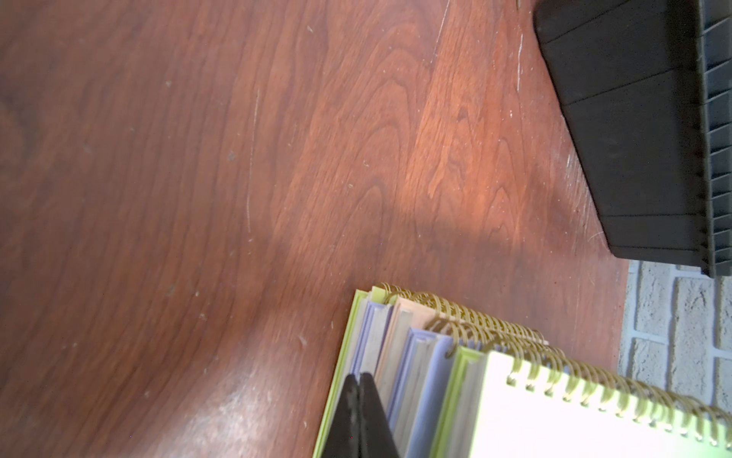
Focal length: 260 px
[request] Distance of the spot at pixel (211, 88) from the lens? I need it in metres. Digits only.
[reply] 0.10
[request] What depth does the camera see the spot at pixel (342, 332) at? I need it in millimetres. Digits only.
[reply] 137
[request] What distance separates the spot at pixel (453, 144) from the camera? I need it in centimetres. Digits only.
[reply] 19
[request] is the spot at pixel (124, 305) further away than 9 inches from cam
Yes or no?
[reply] no
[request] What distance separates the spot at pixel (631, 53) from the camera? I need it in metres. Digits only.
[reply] 0.22
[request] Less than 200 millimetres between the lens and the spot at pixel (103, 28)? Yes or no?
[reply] yes
